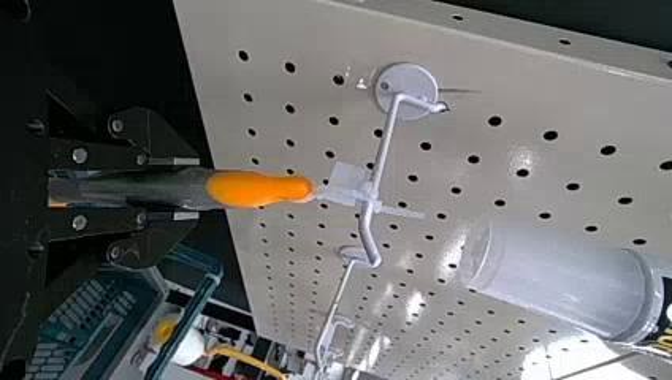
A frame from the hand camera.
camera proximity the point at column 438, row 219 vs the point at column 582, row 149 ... The point at column 582, row 149
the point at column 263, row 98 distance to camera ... 8.5 inches
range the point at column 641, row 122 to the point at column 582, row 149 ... 1.0 inches
